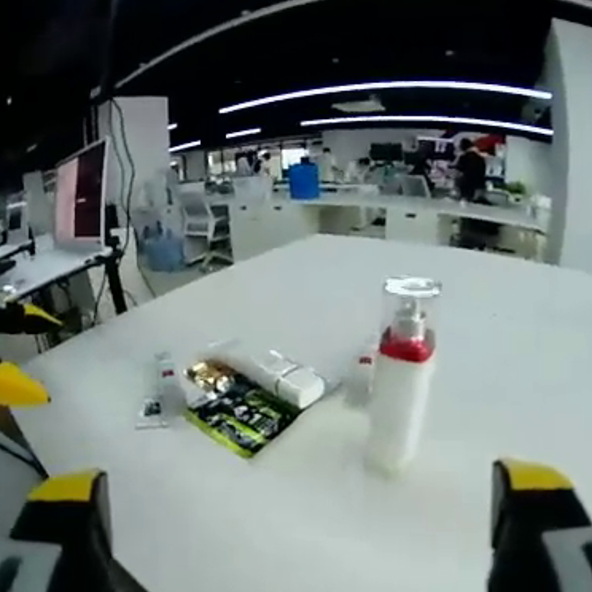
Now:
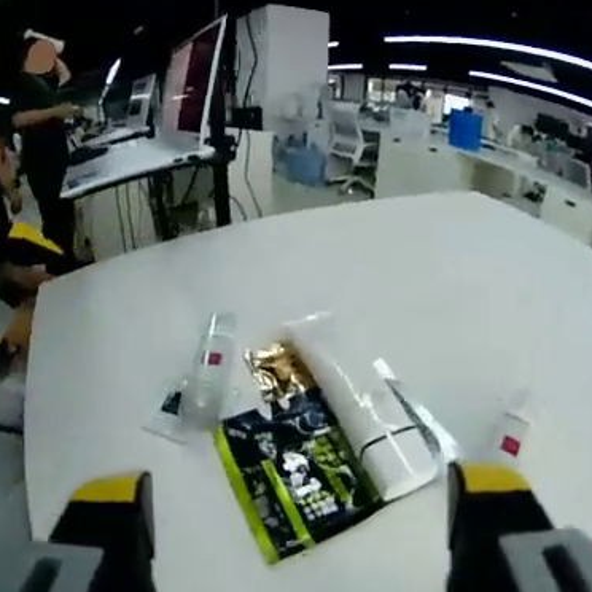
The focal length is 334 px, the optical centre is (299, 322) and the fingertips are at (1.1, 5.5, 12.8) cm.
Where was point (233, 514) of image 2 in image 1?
[214, 446]
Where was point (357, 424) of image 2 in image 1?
[268, 376]
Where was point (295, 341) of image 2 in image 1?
[214, 356]
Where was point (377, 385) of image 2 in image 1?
[270, 358]
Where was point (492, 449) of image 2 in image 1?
[356, 368]
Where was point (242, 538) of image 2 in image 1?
[225, 454]
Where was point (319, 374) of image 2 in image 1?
[237, 367]
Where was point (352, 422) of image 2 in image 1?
[265, 377]
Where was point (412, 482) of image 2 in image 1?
[312, 390]
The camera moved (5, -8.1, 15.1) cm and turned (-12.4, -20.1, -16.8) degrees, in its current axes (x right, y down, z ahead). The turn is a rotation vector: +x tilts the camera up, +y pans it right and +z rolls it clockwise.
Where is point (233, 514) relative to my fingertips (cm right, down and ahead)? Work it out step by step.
In image 1: (214, 446)
Lens distortion: too large to triangulate
Depth ≈ 18.4 cm
Right of the camera ≈ -4.2 cm
Down from the camera ≈ 12.3 cm
From the fingertips = (right, down, depth) − fingertips = (-4.2, 12.3, 18.4) − (1.1, 5.5, 12.8) = (-5.3, 6.8, 5.6) cm
Would the fingertips close on that exact spot? no
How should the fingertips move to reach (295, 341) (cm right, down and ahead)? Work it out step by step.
In image 1: (214, 356)
Lens distortion: small
Without the rotation = (214, 356) rotated by (12.4, 20.1, 16.8) degrees = (336, 275)
Shift in y = 275 − 341 = -66 px
Pixels from centre = 275 − 322 = -47 px
Depth = (focal length × move down − pixels from centre × move ahead) ÷ shift = (334 × (-8.1) − (-47) × 15.1) ÷ (-66) = (-2705.4 − (-709.7)) ÷ (-66) = -1995.7 ÷ (-66) = 30.2 cm
Right of the camera = (x − centre x) × depth ÷ focal length = (295 − 299) × 30.2 ÷ 334 = -0.4 cm
Down from the camera = (y − centre y) × depth ÷ focal length = (341 − 322) × 30.2 ÷ 334 = 1.7 cm
From the fingertips = (right, down, depth) − fingertips = (-0.4, 1.7, 30.2) − (1.1, 5.5, 12.8) = (-1.5, -3.8, 17.4) cm
Would the fingertips close on that exact spot? no
